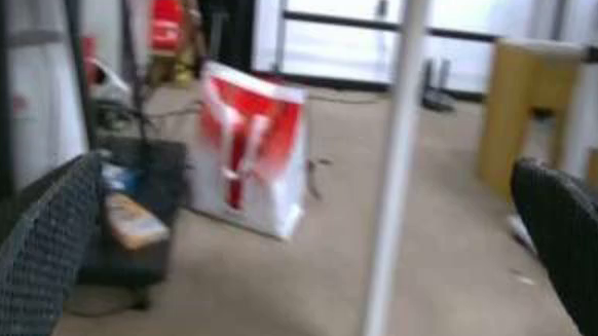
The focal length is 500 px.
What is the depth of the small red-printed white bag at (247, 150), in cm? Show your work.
Actual size: about 31.3 cm
Opposite edges: (193, 142), (306, 159)
Size in pixels = sqrt((306 - 193)^2 + (159 - 142)^2) = 114 px
Distance from the camera = focal length * actual size / size in pixels = 500 * 31.3 / 114 = 137.3 cm
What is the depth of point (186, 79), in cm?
261.9
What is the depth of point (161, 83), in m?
2.531
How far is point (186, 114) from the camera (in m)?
2.170
